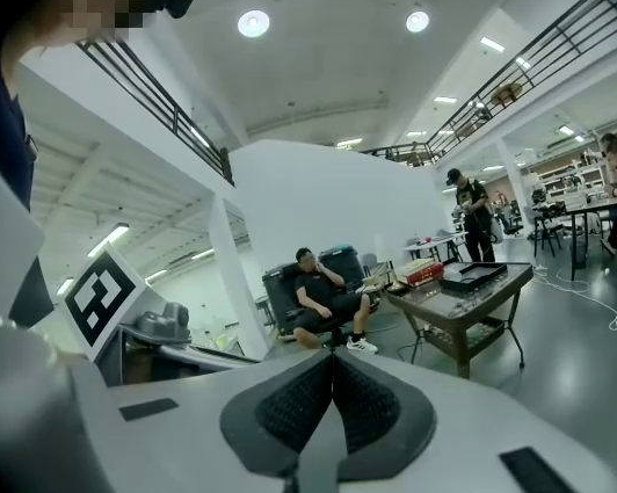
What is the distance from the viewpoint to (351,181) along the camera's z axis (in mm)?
3217

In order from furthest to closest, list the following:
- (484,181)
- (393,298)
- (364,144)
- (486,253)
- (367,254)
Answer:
1. (364,144)
2. (484,181)
3. (367,254)
4. (486,253)
5. (393,298)

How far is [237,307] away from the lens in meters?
2.195

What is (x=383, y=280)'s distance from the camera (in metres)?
1.904

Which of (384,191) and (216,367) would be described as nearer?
(216,367)

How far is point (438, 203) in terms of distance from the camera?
3270 millimetres

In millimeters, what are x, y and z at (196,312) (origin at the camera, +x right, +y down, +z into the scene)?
(-3153, 1753, 4320)

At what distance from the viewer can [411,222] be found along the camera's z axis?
316.8cm

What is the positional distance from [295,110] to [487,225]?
5.862 m

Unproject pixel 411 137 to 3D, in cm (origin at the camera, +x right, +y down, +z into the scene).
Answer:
(344.6, -392.6, 505.2)

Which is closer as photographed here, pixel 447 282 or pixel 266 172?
pixel 447 282

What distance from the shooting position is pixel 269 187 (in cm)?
321.8

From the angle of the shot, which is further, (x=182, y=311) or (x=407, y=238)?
(x=407, y=238)

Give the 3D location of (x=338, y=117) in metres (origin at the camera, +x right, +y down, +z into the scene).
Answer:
(0.886, -4.401, 5.268)

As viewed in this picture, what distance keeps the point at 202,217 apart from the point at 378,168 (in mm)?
3521

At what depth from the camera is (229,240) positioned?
2379 millimetres

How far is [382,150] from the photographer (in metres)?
4.749

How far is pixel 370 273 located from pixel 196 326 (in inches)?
188.58

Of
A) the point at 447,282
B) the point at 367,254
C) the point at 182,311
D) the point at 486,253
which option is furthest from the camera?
the point at 367,254

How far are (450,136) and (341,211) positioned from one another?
425.2cm

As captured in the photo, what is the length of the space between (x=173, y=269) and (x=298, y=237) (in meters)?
4.084

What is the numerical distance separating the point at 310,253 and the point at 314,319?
715mm

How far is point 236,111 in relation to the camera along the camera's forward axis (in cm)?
432.9
